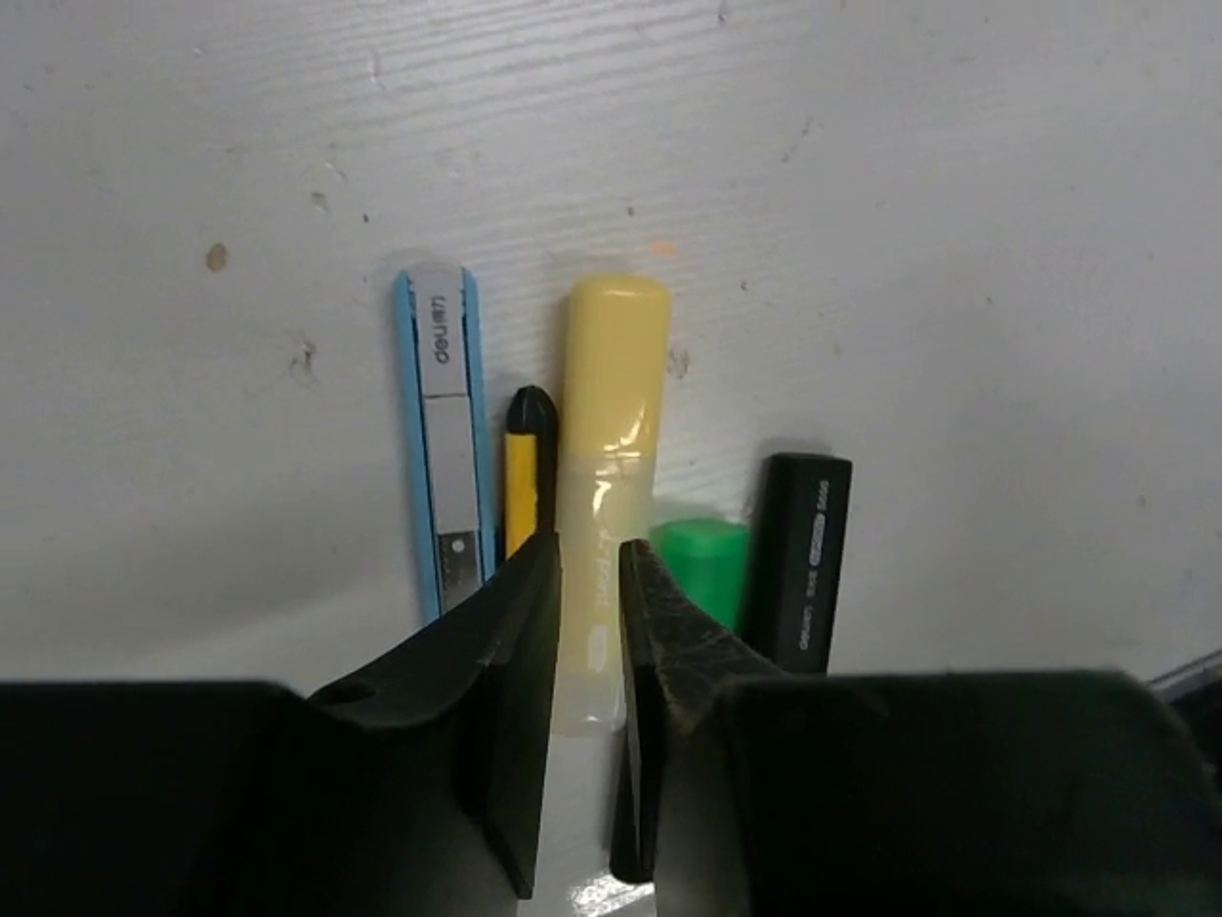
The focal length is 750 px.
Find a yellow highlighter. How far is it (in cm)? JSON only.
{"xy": [617, 314], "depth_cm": 17.0}
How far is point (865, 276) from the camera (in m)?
0.20
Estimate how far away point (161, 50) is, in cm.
14.7
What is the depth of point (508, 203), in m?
0.17
